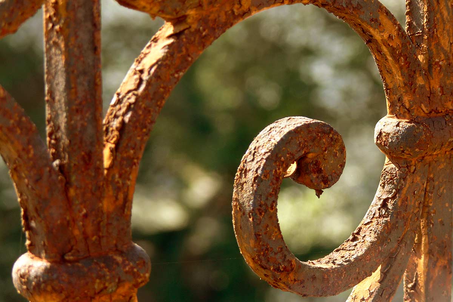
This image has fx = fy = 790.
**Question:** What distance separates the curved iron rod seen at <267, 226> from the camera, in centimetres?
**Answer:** 30.3 centimetres from the camera.

